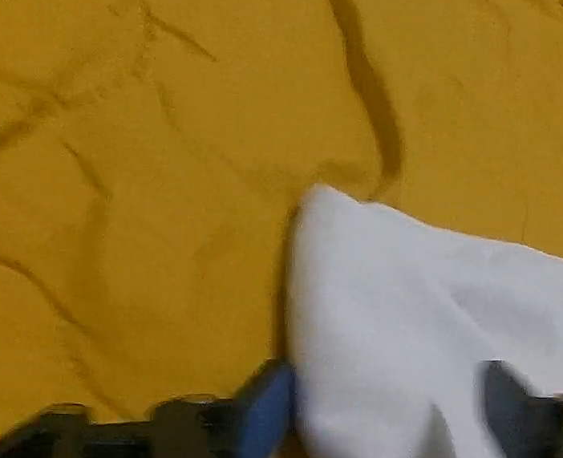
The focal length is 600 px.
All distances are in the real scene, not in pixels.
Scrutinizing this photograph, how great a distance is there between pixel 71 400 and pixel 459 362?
0.12 meters

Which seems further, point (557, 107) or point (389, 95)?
point (557, 107)

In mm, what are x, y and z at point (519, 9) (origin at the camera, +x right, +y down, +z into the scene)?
(206, -198, 477)

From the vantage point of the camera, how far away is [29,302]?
0.15 meters

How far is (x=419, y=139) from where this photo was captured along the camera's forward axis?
27.9 centimetres

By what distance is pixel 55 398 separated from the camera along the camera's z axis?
14.4 centimetres

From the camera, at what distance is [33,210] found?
0.17 meters

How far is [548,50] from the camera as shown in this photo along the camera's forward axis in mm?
454

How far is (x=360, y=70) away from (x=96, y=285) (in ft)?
0.60

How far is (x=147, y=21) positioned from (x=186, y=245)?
102 millimetres

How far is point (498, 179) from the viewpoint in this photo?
0.983 ft

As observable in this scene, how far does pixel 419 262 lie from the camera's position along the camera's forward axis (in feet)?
0.70

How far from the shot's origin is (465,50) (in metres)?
0.36

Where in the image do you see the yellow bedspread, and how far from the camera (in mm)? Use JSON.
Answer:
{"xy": [66, 15], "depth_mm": 210}

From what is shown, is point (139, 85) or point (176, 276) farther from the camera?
point (139, 85)

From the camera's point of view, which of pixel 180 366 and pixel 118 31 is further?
pixel 118 31

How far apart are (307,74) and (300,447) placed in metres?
0.17

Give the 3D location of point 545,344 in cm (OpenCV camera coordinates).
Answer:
(10.4, 4.7, 21.9)
